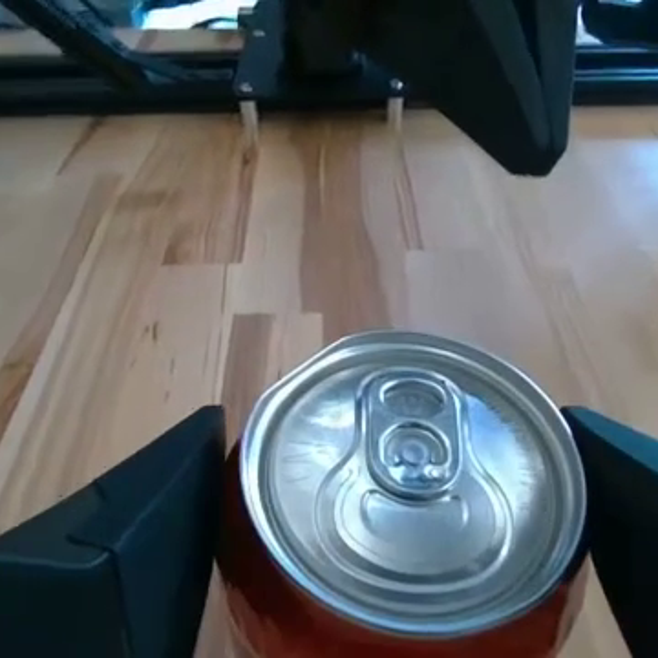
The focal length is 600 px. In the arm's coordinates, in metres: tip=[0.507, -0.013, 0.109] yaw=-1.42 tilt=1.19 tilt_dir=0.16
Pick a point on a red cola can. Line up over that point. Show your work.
Red cola can: pixel (395, 494)
Spot straight below the gripper: (408, 431)
Offset right in the picture ≈ -0.004 m
Offset up in the picture ≈ -0.020 m
Picture right, in the arm's axes = (cos(yaw), sin(yaw)) = (cos(-1.42), sin(-1.42)) = (0.150, -0.989)
Picture up, in the arm's axes = (-sin(yaw), cos(yaw)) = (0.989, 0.150)
Move = offset right × picture right + offset up × picture up = -0.004 × (0.150, -0.989) + (-0.020) × (0.989, 0.150) = (-0.020, 0.001) m
Target = tip + move = (0.507, -0.013) + (-0.020, 0.001) = (0.487, -0.012) m
Distance to move = √((-0.020)² + 0.001²) = 0.02002 m
Lined up before moving (within 0.02 m)? 0.02002 ≥ 0.02, so no
